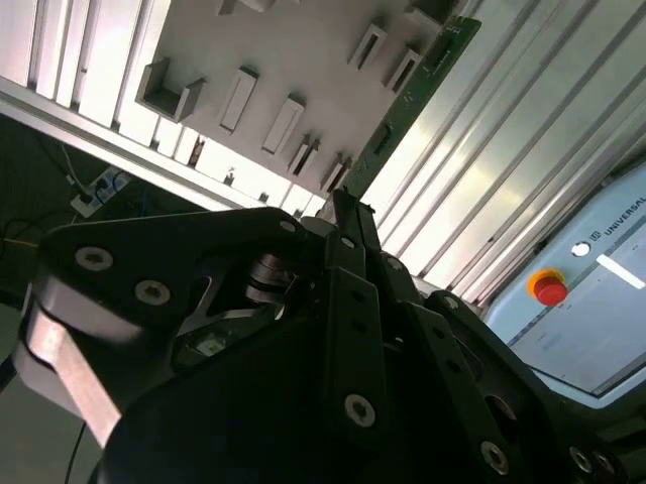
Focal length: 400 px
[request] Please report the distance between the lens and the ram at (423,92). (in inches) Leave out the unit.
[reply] 6.4
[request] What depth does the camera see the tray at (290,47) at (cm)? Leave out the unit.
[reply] 33.6
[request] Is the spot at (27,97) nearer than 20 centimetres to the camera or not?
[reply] No.
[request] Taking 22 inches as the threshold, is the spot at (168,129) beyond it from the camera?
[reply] No.
